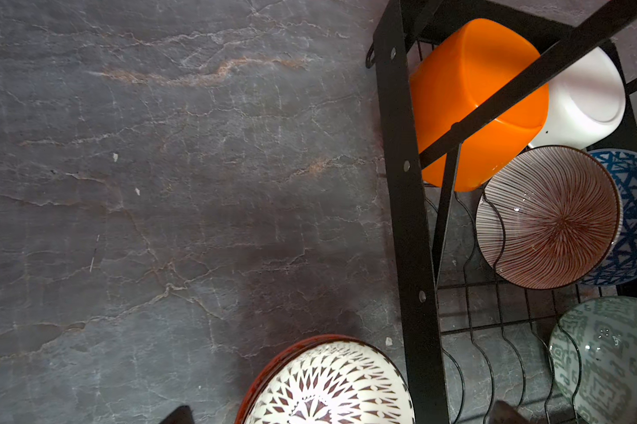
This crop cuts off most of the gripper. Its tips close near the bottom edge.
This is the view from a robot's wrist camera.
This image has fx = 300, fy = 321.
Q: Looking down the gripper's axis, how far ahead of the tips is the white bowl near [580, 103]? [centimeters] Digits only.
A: 24.7
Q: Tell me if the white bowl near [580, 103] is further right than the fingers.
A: yes
